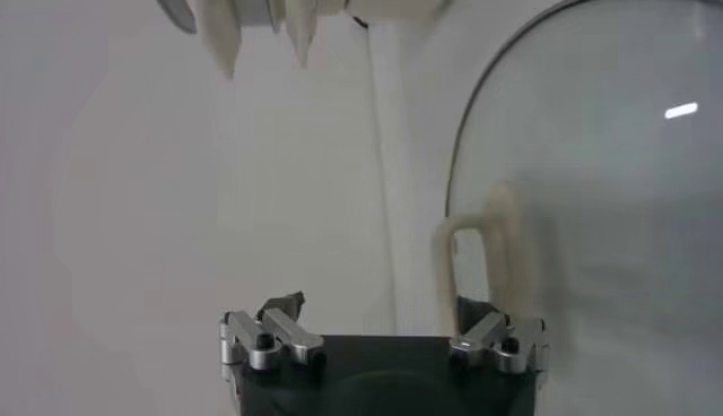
Give me the depth of the point at <140, 175>. Tell me briefly. Around 55.8 cm.
Check: the point at <611, 164> nearer than 30 cm to camera? (yes/no) yes
What distance separates the point at <282, 170> from the camera? Tell me briefly. Looks like 58.3 cm.
Along the viewing direction, how far away is the point at <33, 172>? Tell me briefly. Maybe 53.9 cm.
